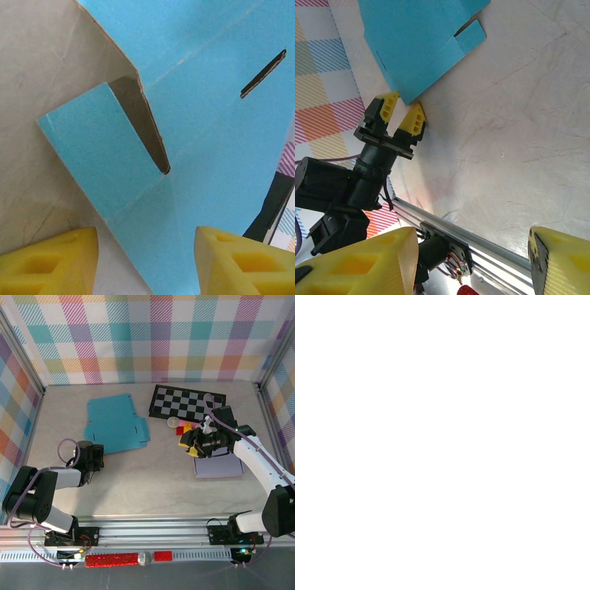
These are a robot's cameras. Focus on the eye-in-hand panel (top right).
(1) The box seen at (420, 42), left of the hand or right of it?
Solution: left
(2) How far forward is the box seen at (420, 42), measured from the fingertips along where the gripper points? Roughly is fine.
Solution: approximately 301 millimetres
